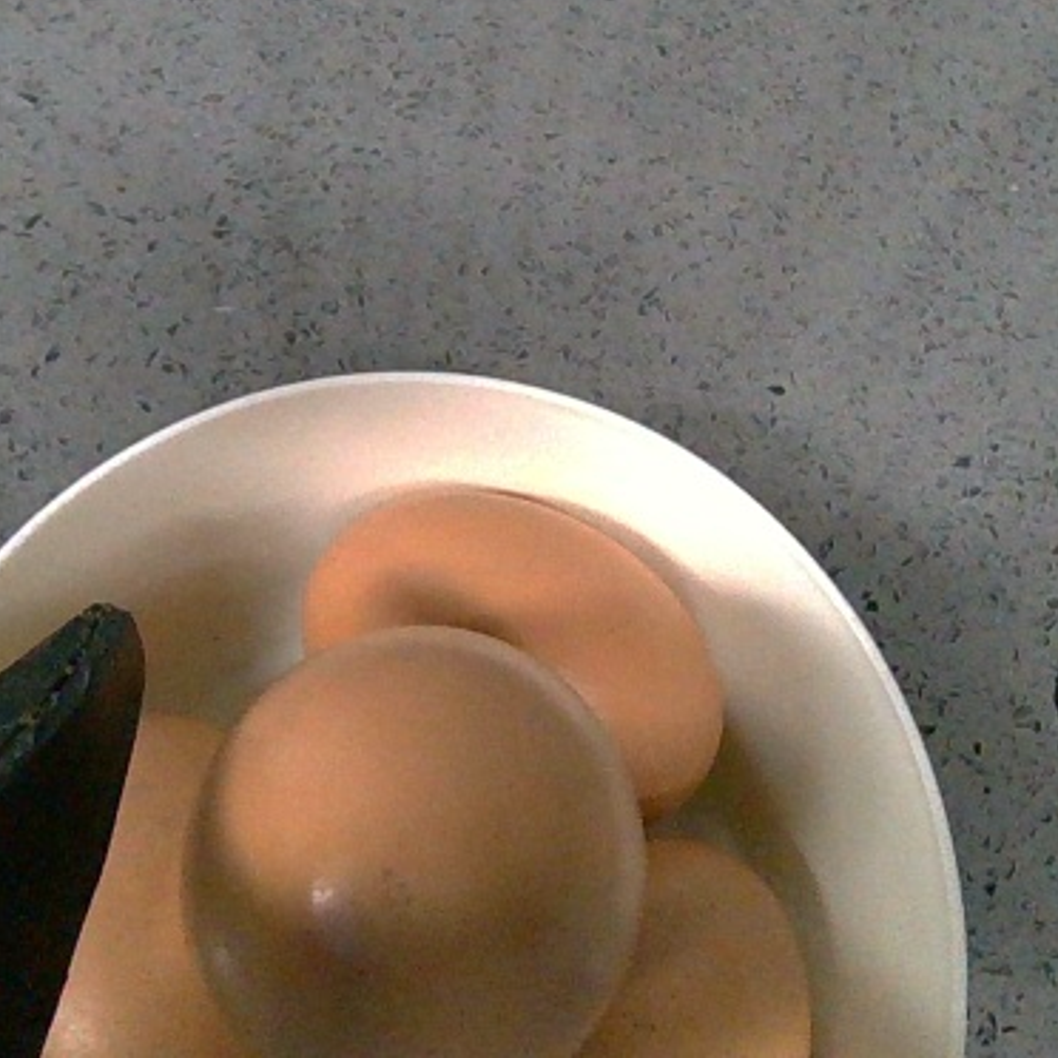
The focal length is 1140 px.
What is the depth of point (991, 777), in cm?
17.5
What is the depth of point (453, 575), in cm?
13.7
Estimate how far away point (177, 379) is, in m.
0.194
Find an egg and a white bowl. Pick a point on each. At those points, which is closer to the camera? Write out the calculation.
Egg: at (416, 851), depth: about 8.6 cm
White bowl: at (194, 530), depth: about 14.1 cm
Depths: 8.6 < 14.1
Closer: egg
